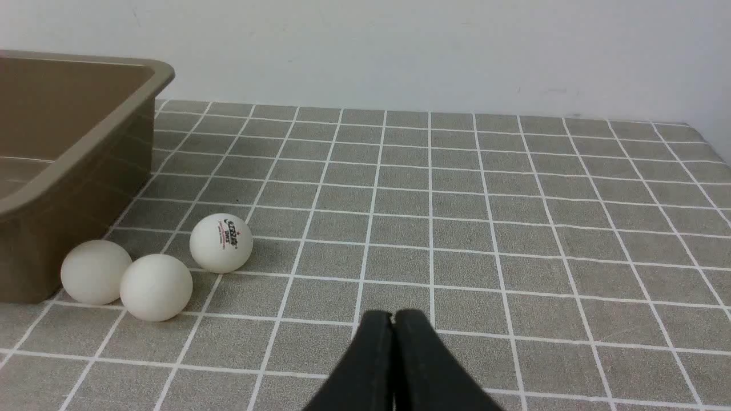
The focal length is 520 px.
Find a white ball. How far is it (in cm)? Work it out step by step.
Position in the image: (156, 287)
Endpoints: (156, 254), (156, 321)
Span in pixels = 321 - 254 = 67 px
Real span ~ 4.0 cm
Distance = focal length * real span / span in pixels = 520 * 4.0 / 67 = 31.0 cm
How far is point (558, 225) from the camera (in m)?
0.404
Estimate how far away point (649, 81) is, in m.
0.528
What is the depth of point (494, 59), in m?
0.523
